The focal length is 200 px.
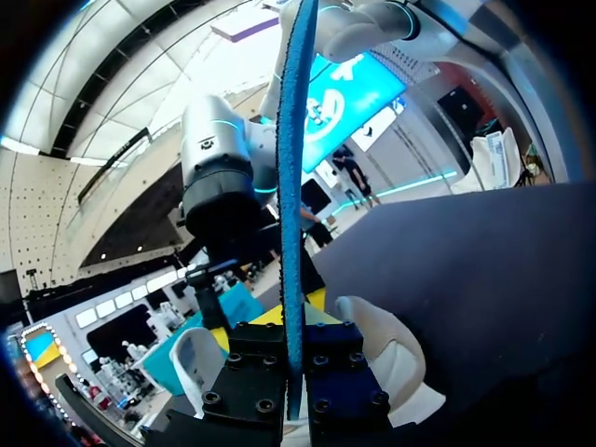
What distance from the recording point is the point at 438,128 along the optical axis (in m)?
1.209

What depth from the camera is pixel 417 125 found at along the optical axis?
224.5 cm

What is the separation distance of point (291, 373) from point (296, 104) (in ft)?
0.343

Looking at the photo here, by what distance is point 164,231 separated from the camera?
6.251 meters

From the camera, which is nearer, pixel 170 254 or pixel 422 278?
pixel 422 278

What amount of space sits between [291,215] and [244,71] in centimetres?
587.5

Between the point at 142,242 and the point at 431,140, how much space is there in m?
9.051

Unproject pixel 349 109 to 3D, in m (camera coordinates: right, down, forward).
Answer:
(0.377, -0.840, 1.177)

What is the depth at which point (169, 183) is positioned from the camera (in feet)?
17.443

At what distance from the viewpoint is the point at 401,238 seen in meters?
0.409

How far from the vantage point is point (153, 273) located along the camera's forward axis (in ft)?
18.246

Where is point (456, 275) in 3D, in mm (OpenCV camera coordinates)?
(206, 60, 186)

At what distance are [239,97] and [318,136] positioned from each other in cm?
480.9

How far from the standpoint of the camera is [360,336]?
2.85 inches

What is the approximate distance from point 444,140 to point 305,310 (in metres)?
1.888

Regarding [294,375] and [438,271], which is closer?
[294,375]

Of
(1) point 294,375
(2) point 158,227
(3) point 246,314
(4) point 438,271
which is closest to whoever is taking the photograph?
(1) point 294,375

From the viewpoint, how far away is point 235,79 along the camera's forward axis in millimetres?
4042

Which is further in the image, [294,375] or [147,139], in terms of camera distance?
[147,139]

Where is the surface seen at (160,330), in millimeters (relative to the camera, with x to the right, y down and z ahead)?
(-3939, 2961, 4147)

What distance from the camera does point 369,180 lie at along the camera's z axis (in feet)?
15.168

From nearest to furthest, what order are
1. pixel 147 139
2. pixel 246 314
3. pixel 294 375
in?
pixel 294 375 < pixel 246 314 < pixel 147 139

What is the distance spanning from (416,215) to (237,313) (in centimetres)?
56.5
